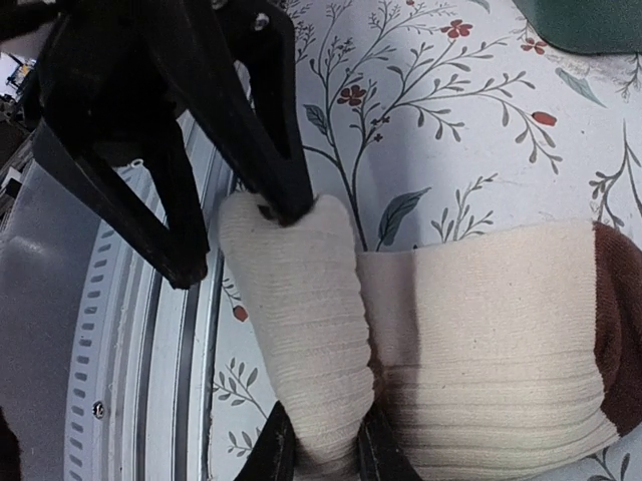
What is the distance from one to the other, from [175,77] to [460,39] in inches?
6.23

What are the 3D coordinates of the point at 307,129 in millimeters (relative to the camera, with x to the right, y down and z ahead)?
(-8, -56, 170)

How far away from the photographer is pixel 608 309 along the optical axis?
0.238ft

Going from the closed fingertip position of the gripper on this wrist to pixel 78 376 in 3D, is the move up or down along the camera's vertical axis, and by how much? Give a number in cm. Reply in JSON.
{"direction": "down", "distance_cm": 3.6}

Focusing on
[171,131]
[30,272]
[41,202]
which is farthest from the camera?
[41,202]

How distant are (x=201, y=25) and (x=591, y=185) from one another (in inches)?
5.42

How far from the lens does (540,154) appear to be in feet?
0.376

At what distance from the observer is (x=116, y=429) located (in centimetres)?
14.0

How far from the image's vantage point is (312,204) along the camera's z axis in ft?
0.309

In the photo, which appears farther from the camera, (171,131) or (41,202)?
(41,202)

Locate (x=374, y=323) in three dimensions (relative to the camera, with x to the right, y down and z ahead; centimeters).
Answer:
(1.7, 2.8, 10.8)

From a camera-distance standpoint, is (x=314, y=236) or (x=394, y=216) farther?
(x=394, y=216)

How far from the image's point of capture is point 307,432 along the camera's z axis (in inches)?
2.86

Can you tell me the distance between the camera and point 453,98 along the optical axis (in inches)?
5.58

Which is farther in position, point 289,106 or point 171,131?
point 171,131

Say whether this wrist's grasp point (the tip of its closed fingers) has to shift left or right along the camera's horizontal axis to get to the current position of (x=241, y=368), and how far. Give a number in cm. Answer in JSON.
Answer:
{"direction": "left", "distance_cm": 3.4}

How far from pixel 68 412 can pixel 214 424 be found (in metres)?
0.130

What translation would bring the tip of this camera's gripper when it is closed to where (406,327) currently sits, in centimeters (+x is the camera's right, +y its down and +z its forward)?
(2.5, -2.4, 1.1)

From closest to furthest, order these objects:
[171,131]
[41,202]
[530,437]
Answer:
[530,437] → [171,131] → [41,202]

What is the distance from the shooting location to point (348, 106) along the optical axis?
16.6 centimetres

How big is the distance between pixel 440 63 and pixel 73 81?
163 millimetres

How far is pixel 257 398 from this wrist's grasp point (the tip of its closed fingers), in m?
0.040

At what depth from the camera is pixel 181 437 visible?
126 millimetres

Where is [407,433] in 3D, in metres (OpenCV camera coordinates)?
(0.025, 0.057, 0.087)

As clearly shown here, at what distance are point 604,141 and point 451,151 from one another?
0.225 ft

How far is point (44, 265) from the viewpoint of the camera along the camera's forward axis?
0.812ft

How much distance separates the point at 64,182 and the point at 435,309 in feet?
0.417
